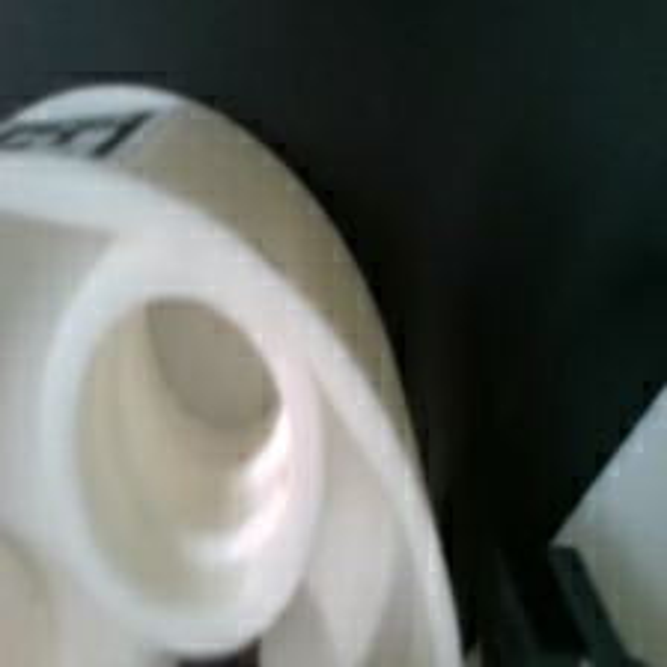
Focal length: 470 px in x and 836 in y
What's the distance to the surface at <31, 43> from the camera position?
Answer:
7.3 cm.
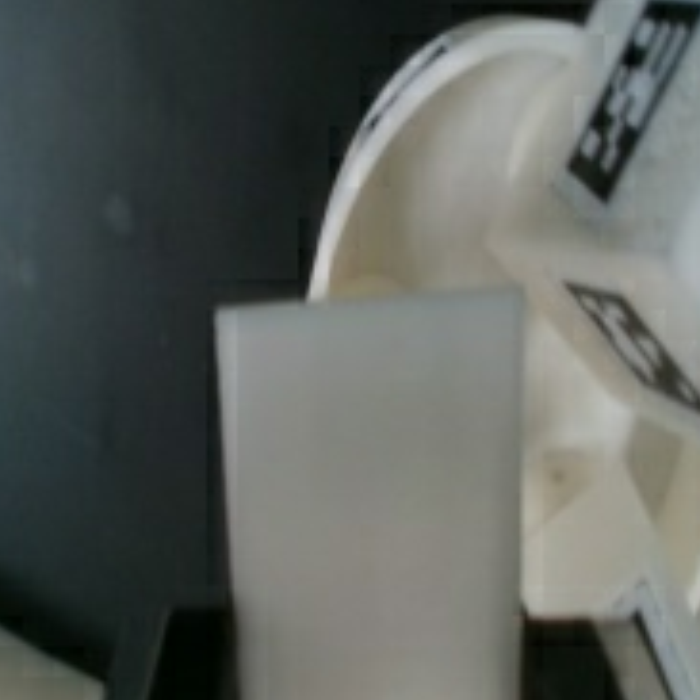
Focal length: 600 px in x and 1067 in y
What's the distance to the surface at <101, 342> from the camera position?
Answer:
17.3 cm.
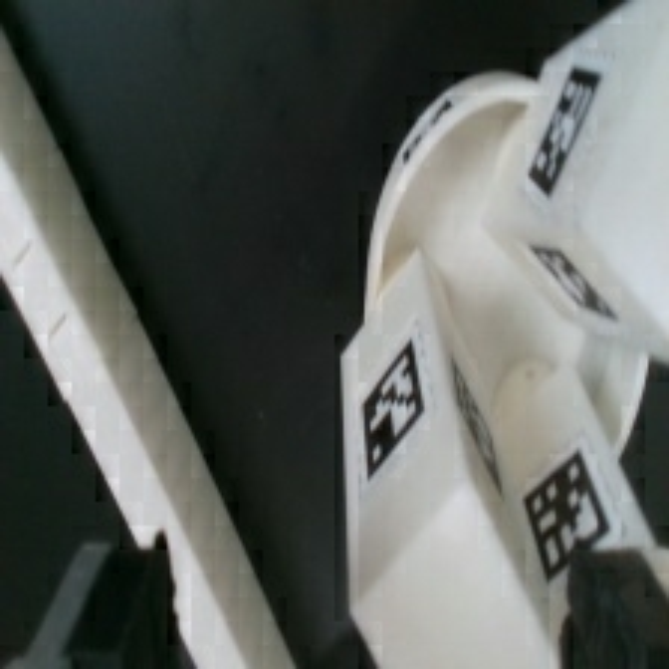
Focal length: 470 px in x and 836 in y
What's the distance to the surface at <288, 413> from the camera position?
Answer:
21.9 cm.
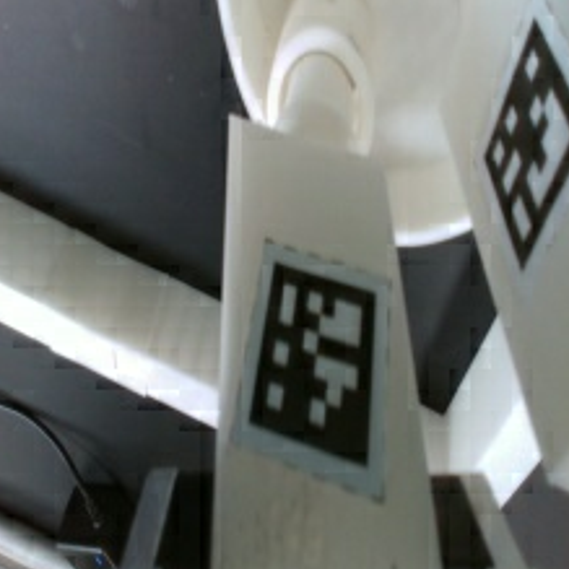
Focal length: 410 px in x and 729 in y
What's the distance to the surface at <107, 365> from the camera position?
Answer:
20.9 cm.
